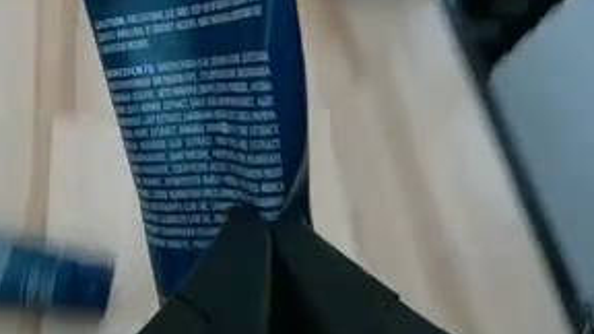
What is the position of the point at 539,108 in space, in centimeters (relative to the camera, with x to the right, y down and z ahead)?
(68.3, -17.2, 201.3)

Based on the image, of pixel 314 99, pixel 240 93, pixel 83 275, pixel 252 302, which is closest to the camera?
pixel 252 302

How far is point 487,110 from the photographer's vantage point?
53.2 centimetres

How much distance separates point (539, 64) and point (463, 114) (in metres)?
1.747

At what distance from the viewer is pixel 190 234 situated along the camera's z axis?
120 mm

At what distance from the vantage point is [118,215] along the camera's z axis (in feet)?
1.152

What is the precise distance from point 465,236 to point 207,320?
0.398 metres

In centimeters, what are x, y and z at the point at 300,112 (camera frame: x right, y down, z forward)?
(0.0, -0.9, 11.1)

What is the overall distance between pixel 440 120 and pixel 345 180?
11.0 centimetres

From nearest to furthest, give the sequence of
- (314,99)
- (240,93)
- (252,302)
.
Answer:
1. (252,302)
2. (240,93)
3. (314,99)

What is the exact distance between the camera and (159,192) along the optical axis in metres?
0.122

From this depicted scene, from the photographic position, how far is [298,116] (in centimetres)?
11.1

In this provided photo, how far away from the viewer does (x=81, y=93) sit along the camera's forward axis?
38.2 centimetres

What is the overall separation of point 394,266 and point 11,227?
8.70 inches

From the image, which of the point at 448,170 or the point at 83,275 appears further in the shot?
the point at 448,170

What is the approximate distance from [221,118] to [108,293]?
0.211m

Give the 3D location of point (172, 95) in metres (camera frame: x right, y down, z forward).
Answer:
(-0.022, -0.013, 0.116)

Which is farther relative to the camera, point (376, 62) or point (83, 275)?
point (376, 62)

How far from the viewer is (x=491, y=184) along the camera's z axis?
1.600 ft

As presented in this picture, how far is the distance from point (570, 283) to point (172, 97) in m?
0.404

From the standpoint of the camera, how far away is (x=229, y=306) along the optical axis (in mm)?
73

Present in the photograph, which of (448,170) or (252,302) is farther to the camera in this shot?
(448,170)

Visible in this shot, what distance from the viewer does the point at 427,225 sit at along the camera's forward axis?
44.2cm
